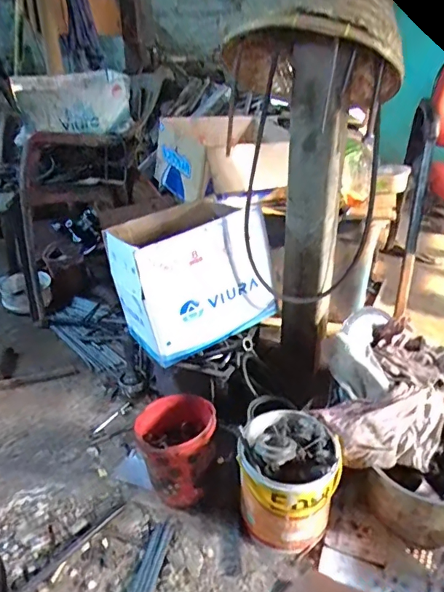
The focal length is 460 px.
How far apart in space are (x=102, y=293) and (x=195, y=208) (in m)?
0.58

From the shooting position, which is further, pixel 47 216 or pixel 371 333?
pixel 47 216

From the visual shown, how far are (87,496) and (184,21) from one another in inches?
90.77

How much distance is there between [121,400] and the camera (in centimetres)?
119.2

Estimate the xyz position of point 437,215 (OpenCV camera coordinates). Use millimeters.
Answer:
(1011, -377, 2177)

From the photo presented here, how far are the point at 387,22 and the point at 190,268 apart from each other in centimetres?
56.3

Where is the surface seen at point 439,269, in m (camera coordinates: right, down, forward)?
(0.846, -0.103, 1.803)

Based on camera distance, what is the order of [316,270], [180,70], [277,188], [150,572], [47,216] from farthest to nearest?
[180,70], [47,216], [277,188], [316,270], [150,572]

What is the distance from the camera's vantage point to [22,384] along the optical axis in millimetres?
1270

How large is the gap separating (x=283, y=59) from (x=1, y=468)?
1089 millimetres

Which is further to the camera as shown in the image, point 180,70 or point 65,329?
point 180,70

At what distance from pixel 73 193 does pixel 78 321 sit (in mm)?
425

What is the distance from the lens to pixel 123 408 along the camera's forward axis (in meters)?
1.17

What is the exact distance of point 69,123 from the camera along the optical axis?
1306 millimetres

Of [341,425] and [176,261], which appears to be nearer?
[341,425]

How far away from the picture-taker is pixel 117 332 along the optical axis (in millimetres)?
1430

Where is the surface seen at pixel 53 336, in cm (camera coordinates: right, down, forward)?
(-52.3, 12.6, 144.4)

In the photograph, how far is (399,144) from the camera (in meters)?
1.67

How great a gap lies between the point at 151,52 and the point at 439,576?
2401 mm

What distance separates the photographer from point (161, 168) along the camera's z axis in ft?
4.29

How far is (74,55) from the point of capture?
205.5cm

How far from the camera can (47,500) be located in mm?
973

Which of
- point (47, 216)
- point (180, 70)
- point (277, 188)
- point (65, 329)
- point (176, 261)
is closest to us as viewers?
point (176, 261)
